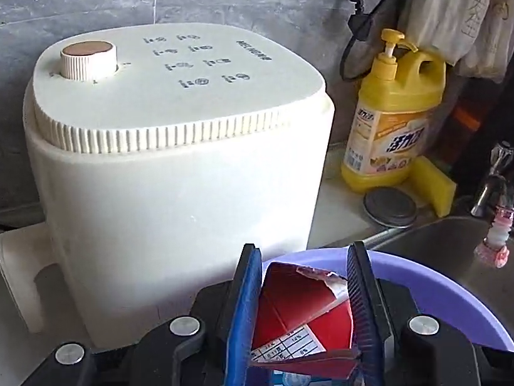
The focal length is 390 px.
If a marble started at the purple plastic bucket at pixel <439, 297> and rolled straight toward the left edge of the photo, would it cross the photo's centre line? Yes.
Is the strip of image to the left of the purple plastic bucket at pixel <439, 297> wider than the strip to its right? Yes.
